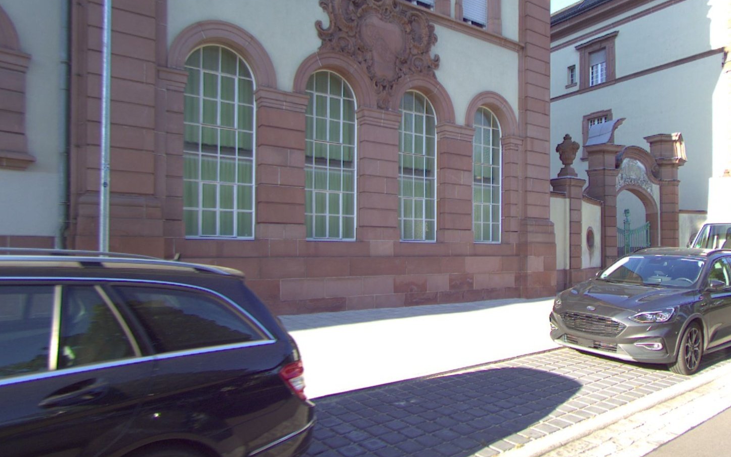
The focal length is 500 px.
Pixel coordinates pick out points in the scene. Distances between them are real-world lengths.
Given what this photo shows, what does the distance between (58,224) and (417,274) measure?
22.7ft

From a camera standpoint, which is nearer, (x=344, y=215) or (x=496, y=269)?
(x=344, y=215)

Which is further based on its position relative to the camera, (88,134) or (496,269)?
(496,269)

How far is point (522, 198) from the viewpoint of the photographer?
13533 mm

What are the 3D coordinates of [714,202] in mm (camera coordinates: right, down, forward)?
(7763, -566, 10701)

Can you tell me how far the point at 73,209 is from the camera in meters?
8.15

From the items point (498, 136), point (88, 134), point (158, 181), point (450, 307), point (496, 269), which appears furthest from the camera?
point (498, 136)

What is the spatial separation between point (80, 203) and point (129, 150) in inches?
43.5

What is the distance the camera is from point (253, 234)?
9.98 meters

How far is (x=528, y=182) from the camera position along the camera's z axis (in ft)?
44.2

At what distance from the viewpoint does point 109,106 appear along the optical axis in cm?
793

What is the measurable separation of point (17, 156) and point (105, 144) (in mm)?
1290

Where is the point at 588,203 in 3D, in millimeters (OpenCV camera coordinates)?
(7406, -807, 16265)

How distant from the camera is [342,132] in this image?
37.0ft

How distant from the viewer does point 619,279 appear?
6.99 metres

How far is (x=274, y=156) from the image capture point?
9.90 meters

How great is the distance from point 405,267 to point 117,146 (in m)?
6.12

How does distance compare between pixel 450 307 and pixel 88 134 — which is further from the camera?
pixel 450 307

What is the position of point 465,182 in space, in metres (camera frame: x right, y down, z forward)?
(2.51, -1.11, 12.47)

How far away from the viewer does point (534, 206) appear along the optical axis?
44.6 ft

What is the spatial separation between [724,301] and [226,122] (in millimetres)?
8901

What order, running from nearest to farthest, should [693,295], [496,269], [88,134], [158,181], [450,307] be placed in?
[693,295], [88,134], [158,181], [450,307], [496,269]

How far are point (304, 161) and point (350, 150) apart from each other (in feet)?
5.72
